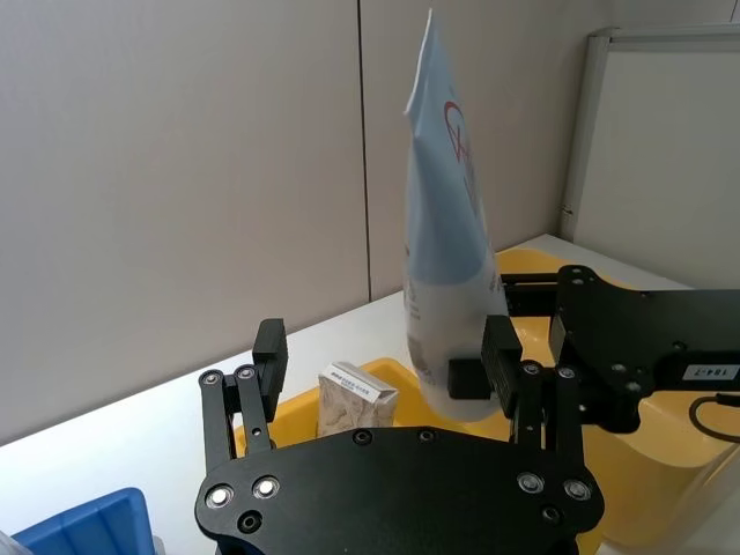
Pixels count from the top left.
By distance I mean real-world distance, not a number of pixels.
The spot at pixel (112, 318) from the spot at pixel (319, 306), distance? Roughly 26.9 cm in a straight line.
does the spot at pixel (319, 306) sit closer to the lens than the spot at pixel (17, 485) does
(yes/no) No.
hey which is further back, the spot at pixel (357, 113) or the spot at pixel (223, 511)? Farther: the spot at pixel (357, 113)
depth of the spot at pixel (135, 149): Its depth is about 42.5 cm.
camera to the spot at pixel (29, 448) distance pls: About 45.8 cm from the camera.
